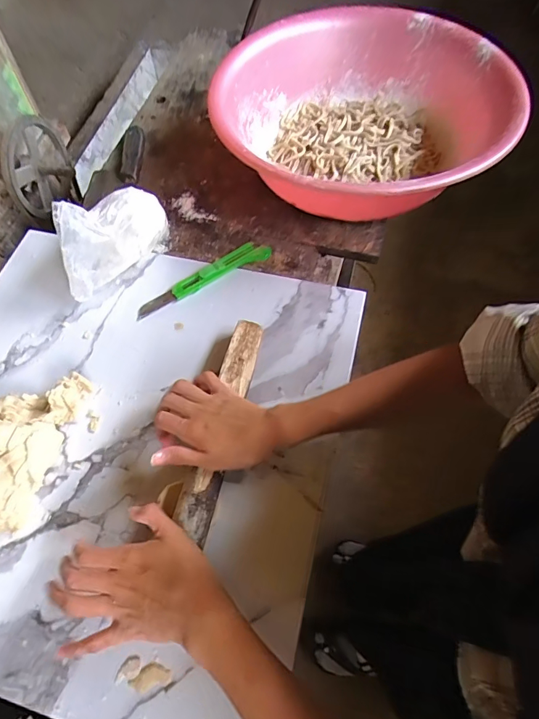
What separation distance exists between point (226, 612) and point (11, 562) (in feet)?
0.801

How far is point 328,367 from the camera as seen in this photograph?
49.9 centimetres

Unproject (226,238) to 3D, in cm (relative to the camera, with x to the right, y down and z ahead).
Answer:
(-6.1, -17.2, 60.1)

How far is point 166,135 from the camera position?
0.710 m

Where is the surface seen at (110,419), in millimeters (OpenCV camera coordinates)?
(-180, 67, 480)

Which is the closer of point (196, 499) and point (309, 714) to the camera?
point (309, 714)

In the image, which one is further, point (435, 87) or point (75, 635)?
point (435, 87)

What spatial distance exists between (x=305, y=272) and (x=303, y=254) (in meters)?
0.030

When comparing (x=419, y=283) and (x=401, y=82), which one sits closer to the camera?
(x=401, y=82)

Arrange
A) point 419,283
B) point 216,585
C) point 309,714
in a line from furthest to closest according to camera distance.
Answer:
point 419,283
point 216,585
point 309,714

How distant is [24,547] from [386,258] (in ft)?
4.677

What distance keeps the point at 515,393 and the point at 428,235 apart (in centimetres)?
128.7

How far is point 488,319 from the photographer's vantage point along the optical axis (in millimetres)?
363

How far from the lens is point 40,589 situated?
40.6 centimetres

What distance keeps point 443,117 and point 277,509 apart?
0.666 meters

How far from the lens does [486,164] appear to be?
0.494 m

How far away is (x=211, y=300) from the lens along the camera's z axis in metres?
0.543

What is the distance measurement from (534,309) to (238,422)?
0.881 feet

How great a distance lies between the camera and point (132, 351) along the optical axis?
1.702 feet

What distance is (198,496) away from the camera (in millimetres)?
398

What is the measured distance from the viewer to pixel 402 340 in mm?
1491

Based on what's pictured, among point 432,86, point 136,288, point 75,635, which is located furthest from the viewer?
point 432,86

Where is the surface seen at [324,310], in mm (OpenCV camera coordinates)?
(69, -62, 536)
